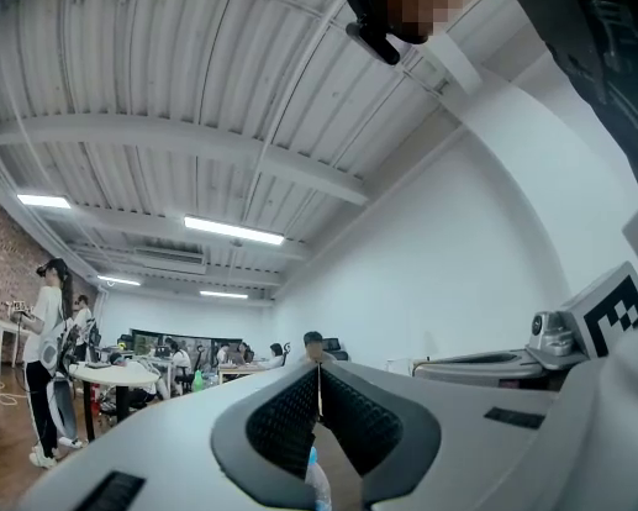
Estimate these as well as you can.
The camera sees the point at column 288, row 195 at a depth of 8.6 feet.
Seen from the camera, the point at column 356, row 340 lies at a depth of 7.6 feet.
Looking at the point at column 275, row 156 and the point at column 254, row 307, the one further back is the point at column 254, row 307.
